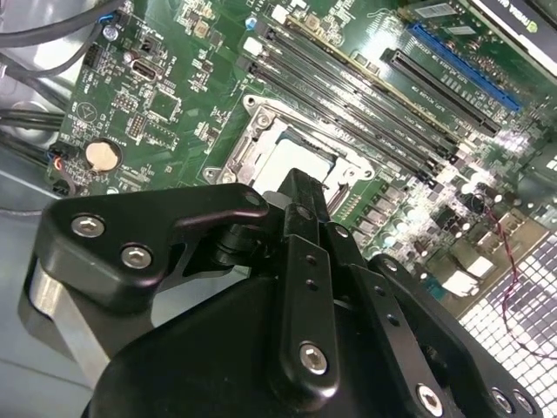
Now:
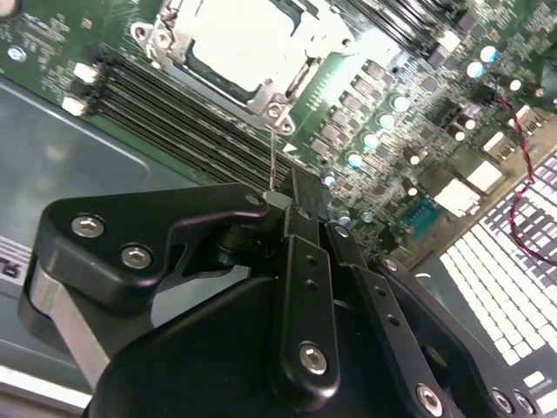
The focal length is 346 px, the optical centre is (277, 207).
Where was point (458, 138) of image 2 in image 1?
[457, 236]
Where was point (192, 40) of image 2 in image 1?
[252, 180]
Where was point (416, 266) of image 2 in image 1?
hidden
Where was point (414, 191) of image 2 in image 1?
[424, 275]
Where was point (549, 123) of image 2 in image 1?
[527, 224]
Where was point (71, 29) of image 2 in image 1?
[156, 173]
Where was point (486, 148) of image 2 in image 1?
[479, 243]
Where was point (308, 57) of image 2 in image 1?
[340, 185]
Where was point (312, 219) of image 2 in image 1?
on the gripper
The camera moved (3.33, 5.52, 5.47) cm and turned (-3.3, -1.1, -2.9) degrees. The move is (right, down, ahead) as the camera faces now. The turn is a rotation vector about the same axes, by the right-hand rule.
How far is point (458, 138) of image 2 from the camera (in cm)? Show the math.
Match in image 1: (457, 236)
Lens distortion: small
With the camera's turn undone = (457, 236) rotated by (3.3, 1.1, 2.9) degrees = (464, 225)
Disparity in y = 225 - 138 = 87 px
Pixels from centre = 225 - 207 = 18 px
Depth = (focal length * move down - pixels from centre * move ahead) / disparity = (346 * 5.52 - 18 * 5.47) / 87 = (1909.92 - 98.46) / 87 = 1811.46 / 87 = 20.8 cm
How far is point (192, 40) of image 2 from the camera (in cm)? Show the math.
Match in image 1: (252, 180)
Lens distortion: small
With the camera's turn undone = (252, 180) rotated by (3.3, 1.1, 2.9) degrees = (260, 159)
Disparity in y = 159 - 40 = 119 px
Pixels from centre = 159 - 207 = -48 px
Depth = (focal length * move down - pixels from centre * move ahead) / disparity = (346 * 5.52 - (-48) * 5.47) / 119 = (1909.92 - (-262.56)) / 119 = 2172.48 / 119 = 18.3 cm
